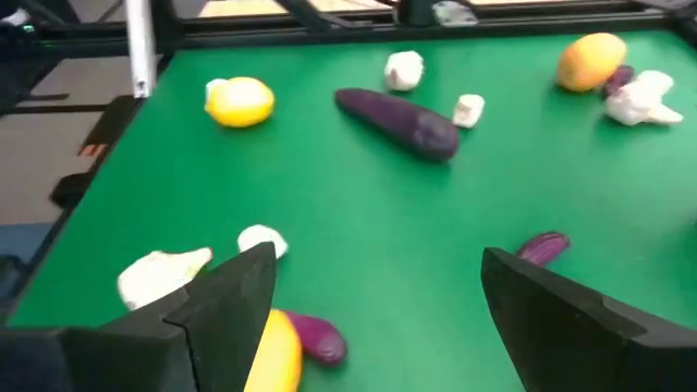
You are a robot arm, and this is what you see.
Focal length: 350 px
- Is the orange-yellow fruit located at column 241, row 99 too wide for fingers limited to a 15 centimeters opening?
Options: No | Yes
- No
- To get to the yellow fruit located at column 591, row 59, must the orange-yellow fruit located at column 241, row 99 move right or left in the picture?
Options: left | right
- right
